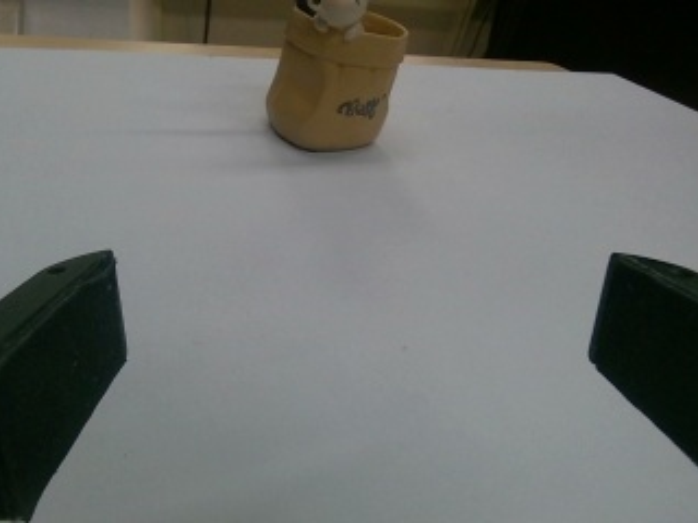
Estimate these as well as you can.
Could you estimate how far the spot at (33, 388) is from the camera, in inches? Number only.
2.4
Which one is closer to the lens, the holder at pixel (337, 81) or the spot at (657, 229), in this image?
holder at pixel (337, 81)
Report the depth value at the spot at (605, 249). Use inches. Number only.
12.1
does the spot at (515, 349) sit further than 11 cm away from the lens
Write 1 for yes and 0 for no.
1
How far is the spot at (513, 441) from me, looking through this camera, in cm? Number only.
17.7
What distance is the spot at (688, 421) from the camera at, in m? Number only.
0.078
